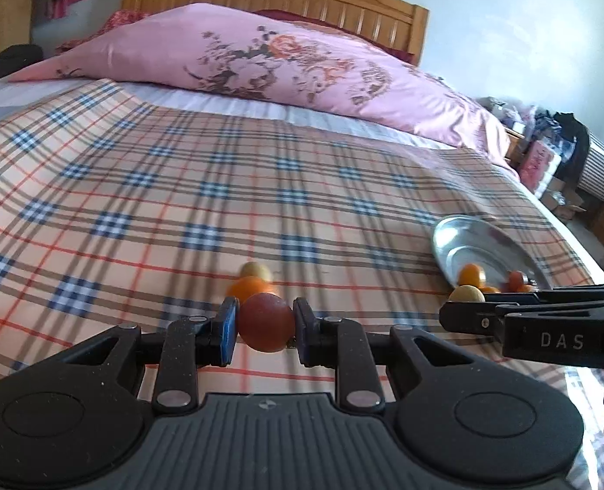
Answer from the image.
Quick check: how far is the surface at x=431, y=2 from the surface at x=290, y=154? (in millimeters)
That's roughly 2059 mm.
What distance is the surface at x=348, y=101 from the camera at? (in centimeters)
It's 82.4 cm away.
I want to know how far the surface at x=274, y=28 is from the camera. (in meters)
I'd say 0.783 m.
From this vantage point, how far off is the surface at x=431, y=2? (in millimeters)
1605 mm.
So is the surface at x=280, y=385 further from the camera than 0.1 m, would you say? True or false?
true
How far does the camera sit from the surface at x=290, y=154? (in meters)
I'd say 0.514 m.
